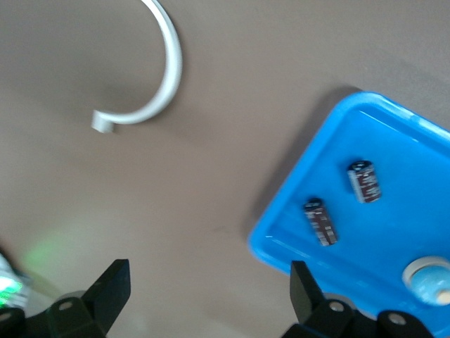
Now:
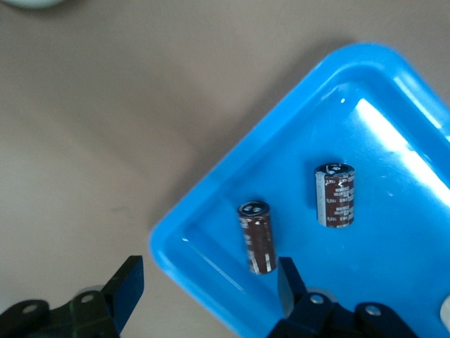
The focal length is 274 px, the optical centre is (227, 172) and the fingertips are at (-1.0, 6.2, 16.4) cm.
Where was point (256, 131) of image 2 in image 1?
[304, 156]
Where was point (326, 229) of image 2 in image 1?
[364, 205]
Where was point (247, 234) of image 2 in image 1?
[313, 221]
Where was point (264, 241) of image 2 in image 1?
[327, 223]
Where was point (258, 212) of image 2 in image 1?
[317, 205]
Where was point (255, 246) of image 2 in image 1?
[322, 228]
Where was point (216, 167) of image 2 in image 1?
[283, 185]
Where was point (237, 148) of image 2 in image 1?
[295, 171]
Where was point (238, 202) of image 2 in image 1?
[301, 202]
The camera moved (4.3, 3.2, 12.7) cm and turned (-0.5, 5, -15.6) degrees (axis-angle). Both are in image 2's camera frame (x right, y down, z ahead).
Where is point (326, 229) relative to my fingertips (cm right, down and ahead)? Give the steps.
In image 1: (364, 205)
Lens distortion: small
Corrected for the turn = (364, 205) rotated by (0.5, -5, 15.6) degrees = (323, 233)
Parallax in y = 233 − 229 = 4 px, too small to triangulate
Depth ≈ 25.2 cm
Right of the camera ≈ 9.2 cm
Down from the camera ≈ 5.4 cm
From the fingertips = (right, down, depth) − fingertips = (9.2, 5.4, 25.2) − (-1.0, 6.2, 16.4) = (10.2, -0.8, 8.8) cm
Between the fingers? no
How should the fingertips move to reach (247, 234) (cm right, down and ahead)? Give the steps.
In image 1: (313, 221)
Lens distortion: small
Corrected for the turn = (313, 221) rotated by (0.5, -5, 15.6) degrees = (272, 235)
Parallax in x = 272 − 247 = 25 px
Pixels from centre = 272 − 227 = 45 px
Depth = (focal length × move right − pixels from centre × move ahead) ÷ parallax = (274 × 4.3 − 45 × 12.7) ÷ 25 = (1178.2 − 571.5) ÷ 25 = 606.7 ÷ 25 = 24.3 cm
Right of the camera = (x − centre x) × depth ÷ focal length = (247 − 227) × 24.3 ÷ 274 = 1.8 cm
Down from the camera = (y − centre y) × depth ÷ focal length = (234 − 172) × 24.3 ÷ 274 = 5.5 cm
From the fingertips = (right, down, depth) − fingertips = (1.8, 5.5, 24.3) − (-1.0, 6.2, 16.4) = (2.8, -0.7, 7.9) cm
Between the fingers? no
